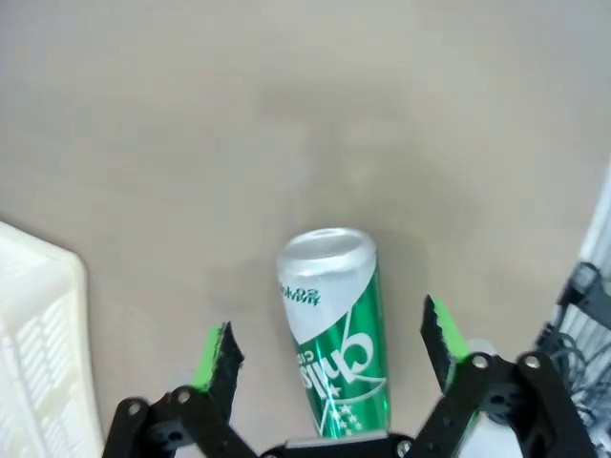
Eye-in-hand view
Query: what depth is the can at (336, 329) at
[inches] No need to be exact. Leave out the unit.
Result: 6
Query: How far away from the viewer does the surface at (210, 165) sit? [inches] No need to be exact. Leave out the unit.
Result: 7
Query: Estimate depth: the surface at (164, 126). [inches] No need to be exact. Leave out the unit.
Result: 7
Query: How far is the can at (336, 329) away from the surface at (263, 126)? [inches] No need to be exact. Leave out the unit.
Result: 4
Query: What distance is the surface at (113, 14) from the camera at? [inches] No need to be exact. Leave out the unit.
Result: 6
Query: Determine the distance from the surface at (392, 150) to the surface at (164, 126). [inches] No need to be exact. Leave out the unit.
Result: 5
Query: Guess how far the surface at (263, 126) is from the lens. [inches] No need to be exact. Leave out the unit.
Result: 7
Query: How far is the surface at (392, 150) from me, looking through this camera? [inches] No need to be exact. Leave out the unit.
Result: 7
